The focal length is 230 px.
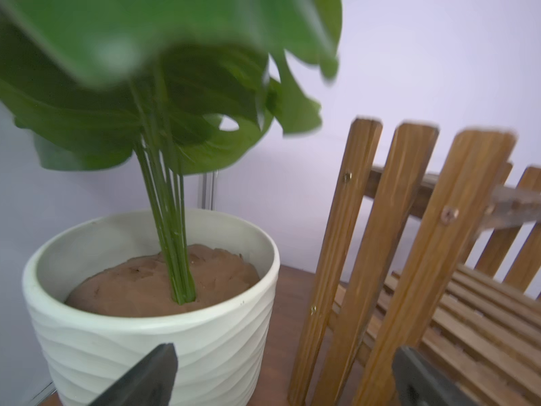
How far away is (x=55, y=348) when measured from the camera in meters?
0.155

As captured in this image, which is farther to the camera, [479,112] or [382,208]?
[479,112]

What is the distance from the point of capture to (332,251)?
20.5cm

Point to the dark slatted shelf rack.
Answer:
(467, 281)

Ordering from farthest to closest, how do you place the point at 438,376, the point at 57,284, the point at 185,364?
the point at 57,284, the point at 185,364, the point at 438,376

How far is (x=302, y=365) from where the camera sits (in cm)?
24.8

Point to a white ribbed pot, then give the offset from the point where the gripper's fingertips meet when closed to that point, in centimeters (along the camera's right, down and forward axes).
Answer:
(154, 334), offset (-7.9, 2.1, 5.3)

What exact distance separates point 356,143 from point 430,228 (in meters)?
0.077

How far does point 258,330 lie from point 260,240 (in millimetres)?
112

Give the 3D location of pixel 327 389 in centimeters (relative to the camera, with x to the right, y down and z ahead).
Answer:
(5.9, 18.1, 22.1)

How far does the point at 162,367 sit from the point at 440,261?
0.146m

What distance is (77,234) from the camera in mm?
232

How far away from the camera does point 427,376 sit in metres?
0.066

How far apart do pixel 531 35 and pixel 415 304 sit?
54.7 cm

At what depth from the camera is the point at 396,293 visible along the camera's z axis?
0.150 metres

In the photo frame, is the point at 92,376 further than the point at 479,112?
No

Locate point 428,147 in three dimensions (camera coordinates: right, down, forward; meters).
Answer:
(0.094, -0.031, 0.133)

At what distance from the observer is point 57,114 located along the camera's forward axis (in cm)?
14.9

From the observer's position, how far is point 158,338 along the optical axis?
14.6cm
